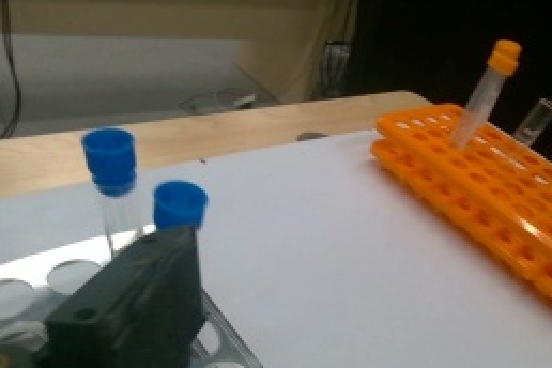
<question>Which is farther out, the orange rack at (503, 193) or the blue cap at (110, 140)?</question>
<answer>The orange rack</answer>
